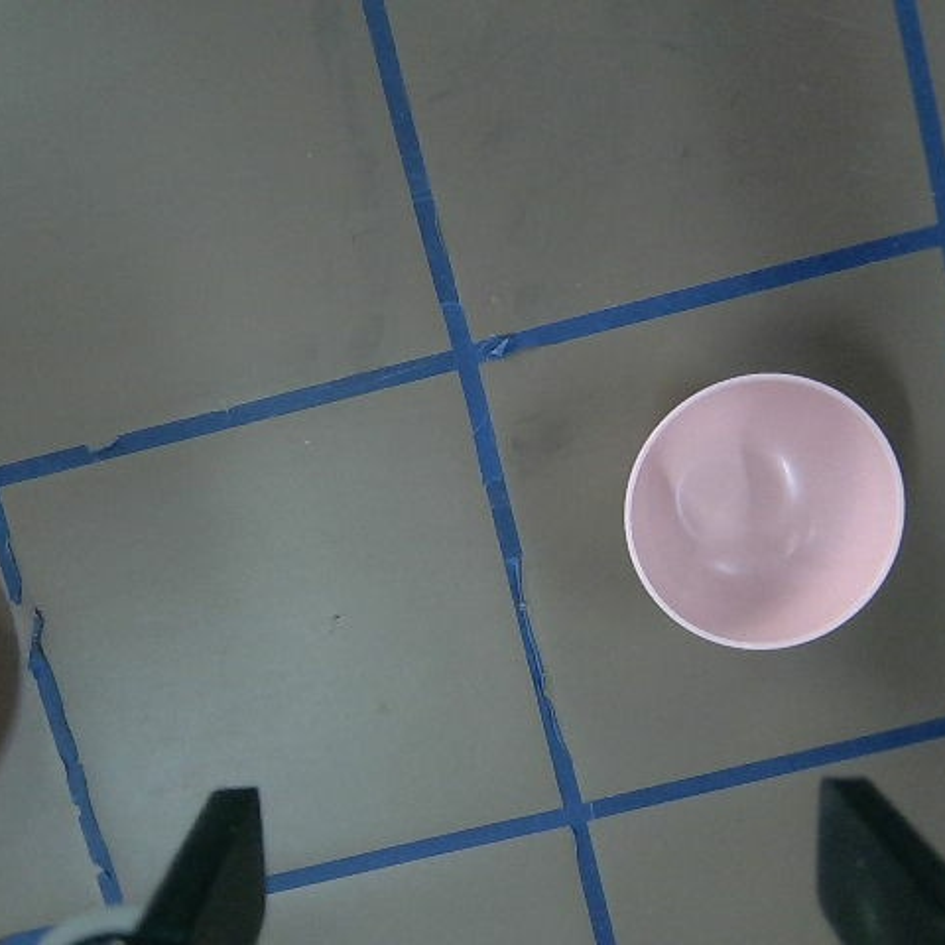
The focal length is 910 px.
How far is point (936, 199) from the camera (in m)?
0.42
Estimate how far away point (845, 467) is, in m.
0.41
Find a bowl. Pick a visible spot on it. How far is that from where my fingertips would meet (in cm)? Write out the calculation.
Where the fingertips would meet: pixel (534, 804), depth ≈ 16.0 cm
Bowl: pixel (766, 487), depth ≈ 43.6 cm
Ahead = object depth - fingertip depth = 43.6 - 16.0 = 27.6 cm
Right of the fingertips ≈ 13.1 cm
Down from the fingertips ≈ -5.2 cm
Straight-line distance = sqrt(ahead^2 + right^2 + down^2) = sqrt(27.6^2 + 13.1^2 + (-5.2)^2) = 31.0 cm
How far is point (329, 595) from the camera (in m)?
0.45
